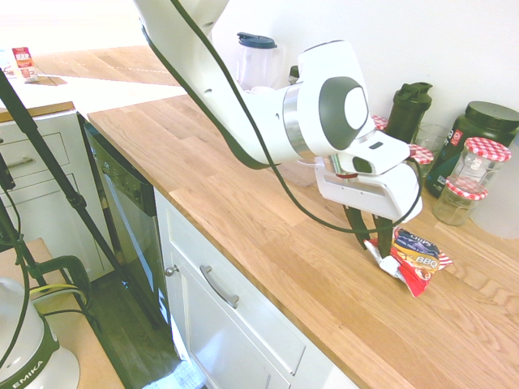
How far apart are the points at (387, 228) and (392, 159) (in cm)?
12.9
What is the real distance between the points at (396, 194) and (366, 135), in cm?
9.1
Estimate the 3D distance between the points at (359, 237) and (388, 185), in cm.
17.8
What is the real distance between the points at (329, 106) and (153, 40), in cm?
18.8
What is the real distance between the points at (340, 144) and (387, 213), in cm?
15.2
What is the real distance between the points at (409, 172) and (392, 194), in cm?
3.8
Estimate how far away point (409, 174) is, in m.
0.42
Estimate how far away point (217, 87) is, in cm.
36.0
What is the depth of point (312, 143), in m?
0.36
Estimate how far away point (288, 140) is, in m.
0.37
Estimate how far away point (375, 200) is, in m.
0.46
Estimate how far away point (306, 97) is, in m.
0.35
